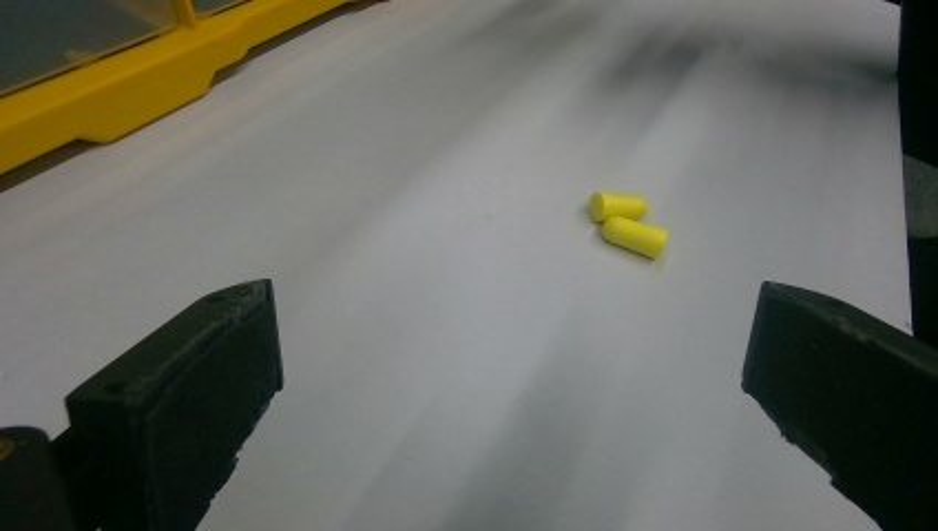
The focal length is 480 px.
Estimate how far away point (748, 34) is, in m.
0.353
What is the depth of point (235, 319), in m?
0.070
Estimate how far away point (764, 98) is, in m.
0.298
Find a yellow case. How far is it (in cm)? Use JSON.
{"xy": [105, 98], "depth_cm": 18.8}
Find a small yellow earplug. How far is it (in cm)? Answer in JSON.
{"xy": [642, 237], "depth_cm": 19.1}
